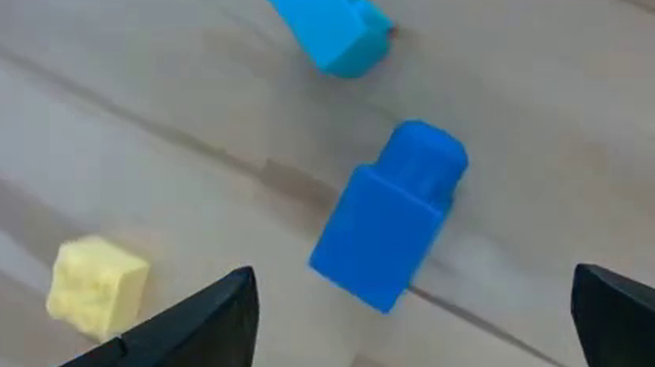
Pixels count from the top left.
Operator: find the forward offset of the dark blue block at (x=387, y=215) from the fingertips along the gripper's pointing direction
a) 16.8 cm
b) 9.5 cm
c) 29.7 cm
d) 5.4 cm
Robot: d) 5.4 cm
